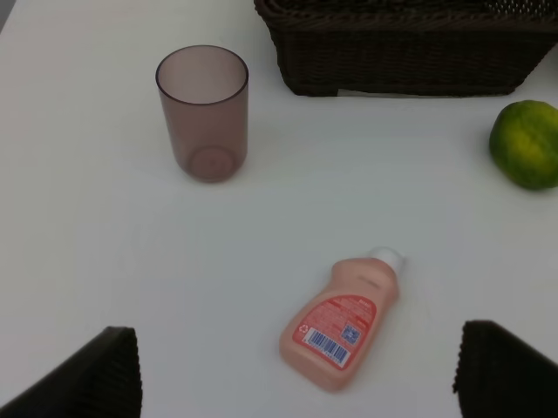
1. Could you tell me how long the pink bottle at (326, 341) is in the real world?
11.5 cm
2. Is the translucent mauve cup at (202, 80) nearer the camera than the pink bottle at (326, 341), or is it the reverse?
the pink bottle
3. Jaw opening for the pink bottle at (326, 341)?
4.6 cm
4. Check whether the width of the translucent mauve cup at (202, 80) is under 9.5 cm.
yes
